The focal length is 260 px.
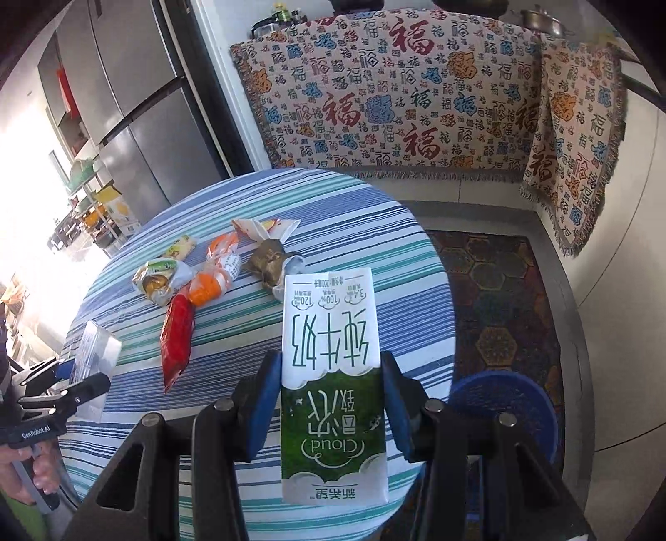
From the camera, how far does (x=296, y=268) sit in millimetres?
237

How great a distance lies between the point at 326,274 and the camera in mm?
135

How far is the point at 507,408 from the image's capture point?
15.13 inches

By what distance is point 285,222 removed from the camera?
0.33m

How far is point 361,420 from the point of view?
0.10 m

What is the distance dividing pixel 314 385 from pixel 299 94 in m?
0.84

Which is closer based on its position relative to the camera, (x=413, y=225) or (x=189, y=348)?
(x=189, y=348)

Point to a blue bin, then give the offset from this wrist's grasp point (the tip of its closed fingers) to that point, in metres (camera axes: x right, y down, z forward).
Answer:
(517, 394), offset (0.337, 0.154, 0.210)

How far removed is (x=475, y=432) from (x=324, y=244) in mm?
259

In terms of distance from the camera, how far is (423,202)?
876 mm

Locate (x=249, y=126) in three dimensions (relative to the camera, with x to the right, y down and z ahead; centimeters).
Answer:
(-27.2, -55.5, 72.5)

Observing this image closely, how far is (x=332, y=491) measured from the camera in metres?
0.09

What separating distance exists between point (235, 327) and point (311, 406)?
0.542ft

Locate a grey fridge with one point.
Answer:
[137,108]

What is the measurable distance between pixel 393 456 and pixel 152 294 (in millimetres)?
307

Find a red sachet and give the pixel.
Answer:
(177, 337)

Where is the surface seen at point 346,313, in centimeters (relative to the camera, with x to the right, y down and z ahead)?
(0.8, 1.2, 12.4)

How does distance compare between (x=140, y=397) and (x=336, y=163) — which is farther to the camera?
(x=336, y=163)

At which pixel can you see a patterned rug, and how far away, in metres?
(500,287), 0.696 metres

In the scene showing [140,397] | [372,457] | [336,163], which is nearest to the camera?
[372,457]

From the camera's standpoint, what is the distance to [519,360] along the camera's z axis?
1.773ft
